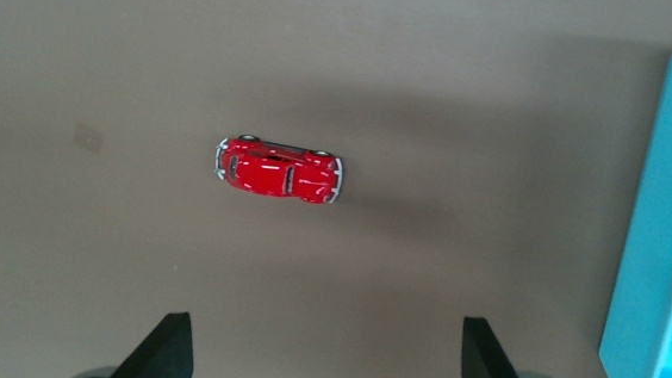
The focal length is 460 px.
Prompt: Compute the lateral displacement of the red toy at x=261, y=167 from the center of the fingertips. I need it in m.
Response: 0.073 to the left

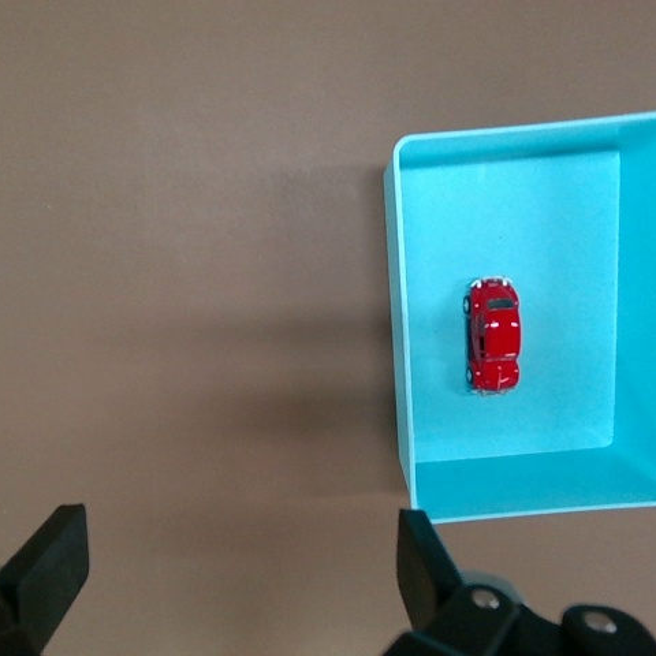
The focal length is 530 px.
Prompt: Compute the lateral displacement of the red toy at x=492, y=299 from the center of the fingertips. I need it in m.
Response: 0.207 to the right

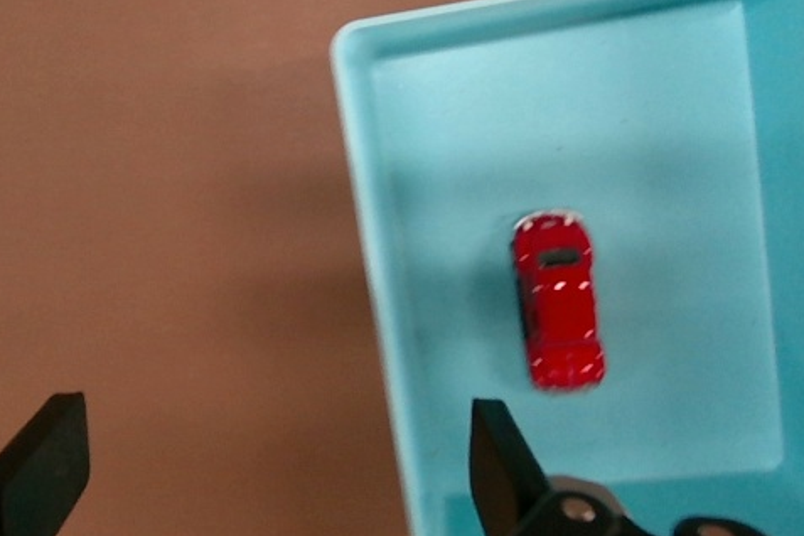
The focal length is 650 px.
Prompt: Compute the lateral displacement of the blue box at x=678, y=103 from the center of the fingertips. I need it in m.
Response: 0.222 to the right

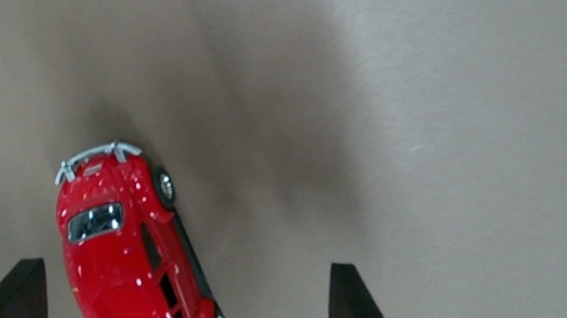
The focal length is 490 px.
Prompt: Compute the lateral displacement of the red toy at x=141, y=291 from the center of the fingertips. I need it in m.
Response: 0.020 to the left

